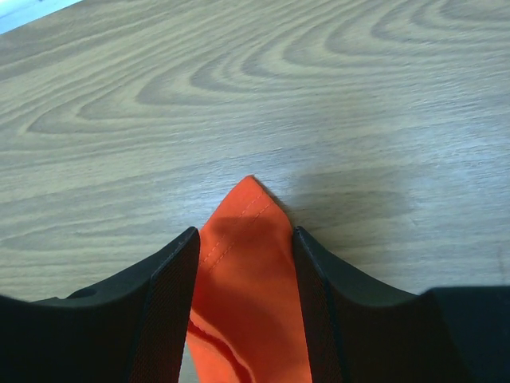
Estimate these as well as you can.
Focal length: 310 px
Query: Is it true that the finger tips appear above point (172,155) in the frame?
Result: no
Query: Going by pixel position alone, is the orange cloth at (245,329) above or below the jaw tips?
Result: below
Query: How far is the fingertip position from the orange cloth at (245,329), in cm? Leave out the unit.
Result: 5
